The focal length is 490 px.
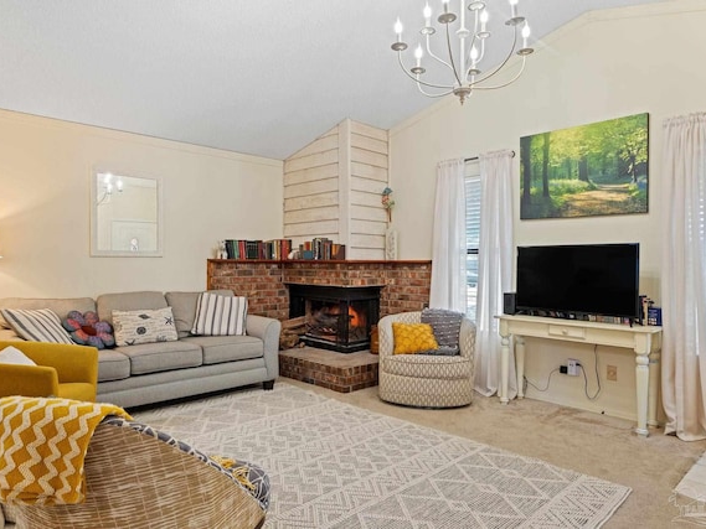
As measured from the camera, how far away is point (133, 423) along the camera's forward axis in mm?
1312

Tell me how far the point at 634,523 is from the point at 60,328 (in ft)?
13.0

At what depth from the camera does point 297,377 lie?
508cm

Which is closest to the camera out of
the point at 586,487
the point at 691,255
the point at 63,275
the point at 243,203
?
the point at 586,487

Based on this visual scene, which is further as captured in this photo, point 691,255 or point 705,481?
point 691,255

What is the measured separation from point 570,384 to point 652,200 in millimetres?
1678

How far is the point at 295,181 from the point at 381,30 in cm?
235

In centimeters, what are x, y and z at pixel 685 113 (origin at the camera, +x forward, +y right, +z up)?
(373, 248, 113)

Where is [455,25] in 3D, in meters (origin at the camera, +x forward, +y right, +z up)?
(4.08, 0.85, 1.98)

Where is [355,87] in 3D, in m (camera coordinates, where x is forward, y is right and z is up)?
(4.81, 0.02, 1.74)

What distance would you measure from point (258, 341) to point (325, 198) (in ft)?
6.19

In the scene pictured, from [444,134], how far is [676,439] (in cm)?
336

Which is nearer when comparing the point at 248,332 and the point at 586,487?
the point at 586,487

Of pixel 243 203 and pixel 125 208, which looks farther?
pixel 243 203

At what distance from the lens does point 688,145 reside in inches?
143

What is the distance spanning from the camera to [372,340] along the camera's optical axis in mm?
5386

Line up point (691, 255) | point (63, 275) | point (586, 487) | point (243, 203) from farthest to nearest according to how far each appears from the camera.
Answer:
1. point (243, 203)
2. point (63, 275)
3. point (691, 255)
4. point (586, 487)

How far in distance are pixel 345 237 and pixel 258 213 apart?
4.11ft

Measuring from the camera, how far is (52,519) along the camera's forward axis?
132 centimetres

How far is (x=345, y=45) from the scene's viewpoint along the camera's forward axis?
4.15 metres

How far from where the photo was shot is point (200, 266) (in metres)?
5.38

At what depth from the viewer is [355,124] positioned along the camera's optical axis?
5.44 m

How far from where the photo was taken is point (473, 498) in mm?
2563
